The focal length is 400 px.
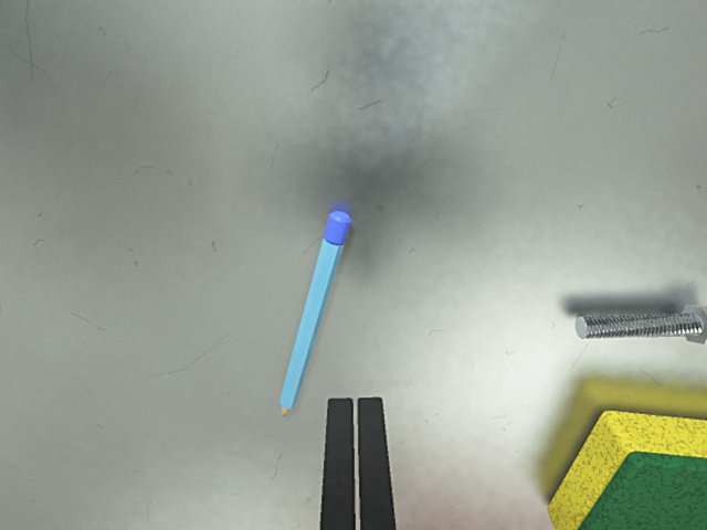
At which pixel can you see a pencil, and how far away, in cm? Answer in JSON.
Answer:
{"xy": [315, 306], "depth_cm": 13.7}

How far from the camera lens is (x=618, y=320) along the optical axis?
13.6 centimetres

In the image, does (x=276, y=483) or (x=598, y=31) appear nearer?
(x=598, y=31)

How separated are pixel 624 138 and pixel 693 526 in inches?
6.26

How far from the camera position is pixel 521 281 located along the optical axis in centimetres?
13.7

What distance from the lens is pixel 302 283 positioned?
14.1cm

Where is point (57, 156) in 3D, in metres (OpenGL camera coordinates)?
(-0.091, 0.033, -0.122)

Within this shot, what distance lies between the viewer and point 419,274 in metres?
0.14

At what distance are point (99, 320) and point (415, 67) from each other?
143 millimetres

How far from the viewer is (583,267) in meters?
0.13

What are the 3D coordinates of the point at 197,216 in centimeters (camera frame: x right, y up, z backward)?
(-5.1, 1.6, -13.0)

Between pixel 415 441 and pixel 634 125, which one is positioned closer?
pixel 634 125

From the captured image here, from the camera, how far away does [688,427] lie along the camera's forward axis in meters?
0.16

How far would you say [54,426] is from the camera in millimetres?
182

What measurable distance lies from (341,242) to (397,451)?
11.1 centimetres

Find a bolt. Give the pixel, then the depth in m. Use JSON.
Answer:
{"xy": [647, 326], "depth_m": 0.134}

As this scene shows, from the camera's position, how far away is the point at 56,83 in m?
0.11

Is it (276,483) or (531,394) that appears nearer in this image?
(531,394)

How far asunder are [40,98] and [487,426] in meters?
0.20
